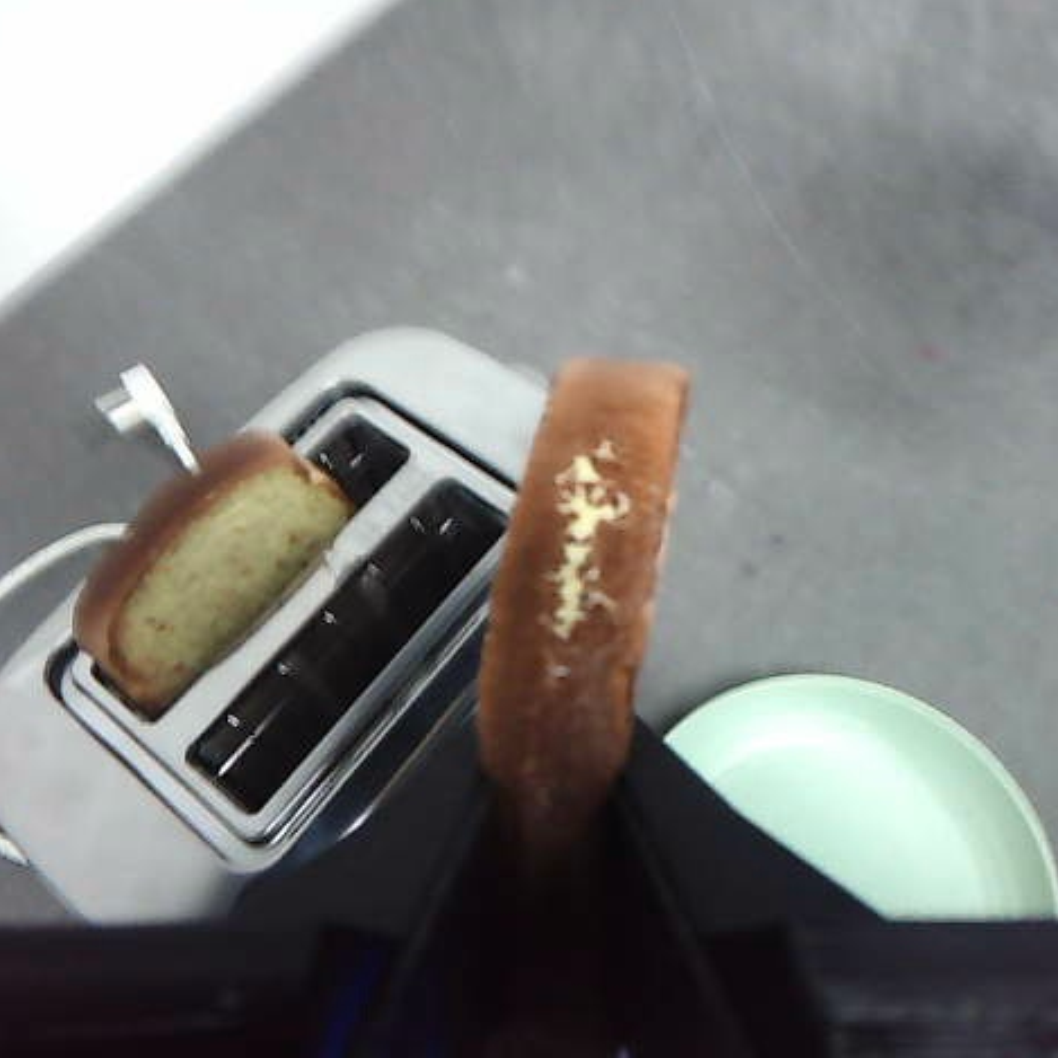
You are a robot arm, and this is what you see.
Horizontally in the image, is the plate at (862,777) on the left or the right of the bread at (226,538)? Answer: Right.
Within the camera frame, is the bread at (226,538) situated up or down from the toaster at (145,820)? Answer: Up.
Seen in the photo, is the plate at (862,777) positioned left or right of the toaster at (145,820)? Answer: Right.
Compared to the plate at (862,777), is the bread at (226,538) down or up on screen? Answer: Up.
